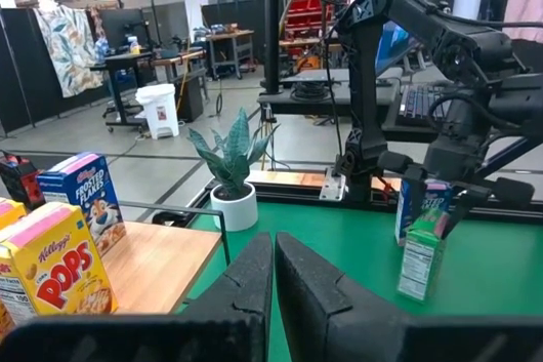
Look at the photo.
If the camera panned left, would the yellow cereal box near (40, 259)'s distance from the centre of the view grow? no
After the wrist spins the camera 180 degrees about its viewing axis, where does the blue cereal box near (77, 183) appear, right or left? right
